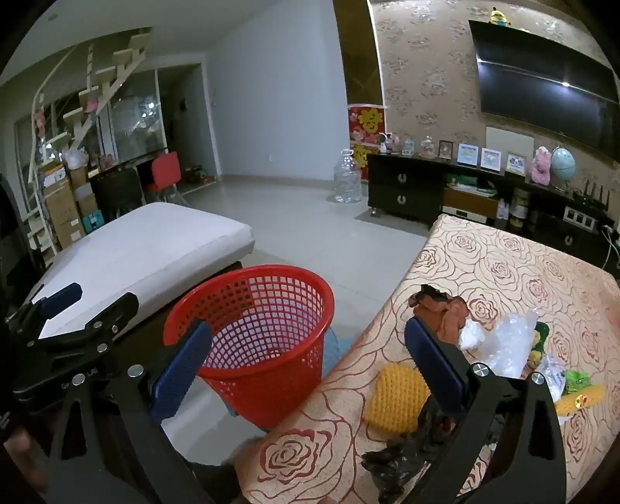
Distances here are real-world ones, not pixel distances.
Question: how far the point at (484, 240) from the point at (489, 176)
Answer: 33.3 inches

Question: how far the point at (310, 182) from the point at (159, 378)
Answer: 98.2 inches

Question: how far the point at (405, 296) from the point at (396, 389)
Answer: 6.8 inches

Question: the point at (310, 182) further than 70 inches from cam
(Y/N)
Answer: Y

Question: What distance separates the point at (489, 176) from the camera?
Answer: 38.2 inches

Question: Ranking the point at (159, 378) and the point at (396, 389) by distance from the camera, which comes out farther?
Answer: the point at (396, 389)

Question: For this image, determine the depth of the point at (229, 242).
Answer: 22.7 inches

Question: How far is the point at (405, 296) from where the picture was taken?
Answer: 13.7 inches

